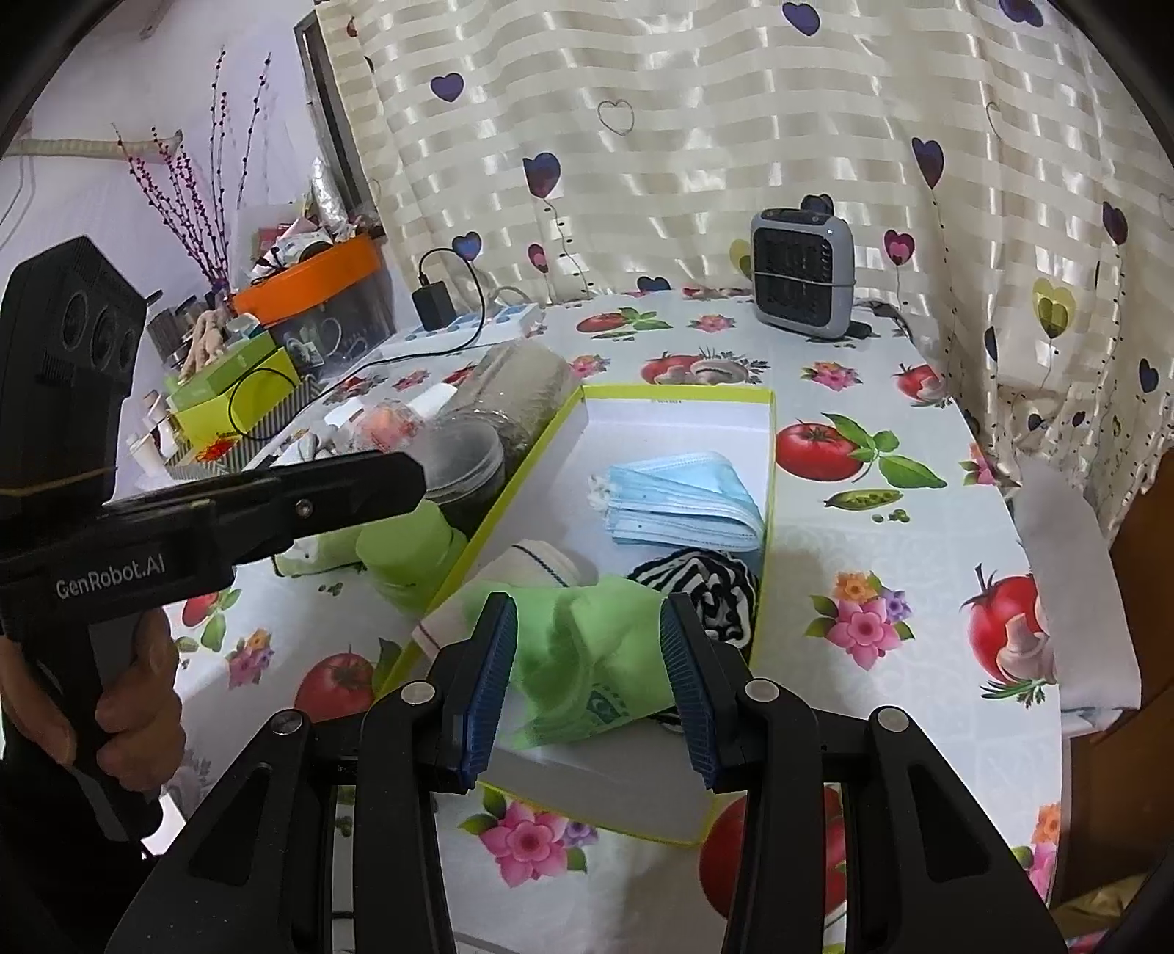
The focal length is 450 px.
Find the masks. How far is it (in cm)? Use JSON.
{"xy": [682, 507], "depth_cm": 21.6}
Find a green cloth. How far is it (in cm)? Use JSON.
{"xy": [587, 661], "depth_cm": 15.5}
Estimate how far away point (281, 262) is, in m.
0.536
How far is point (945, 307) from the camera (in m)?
0.402
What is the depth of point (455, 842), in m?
0.148
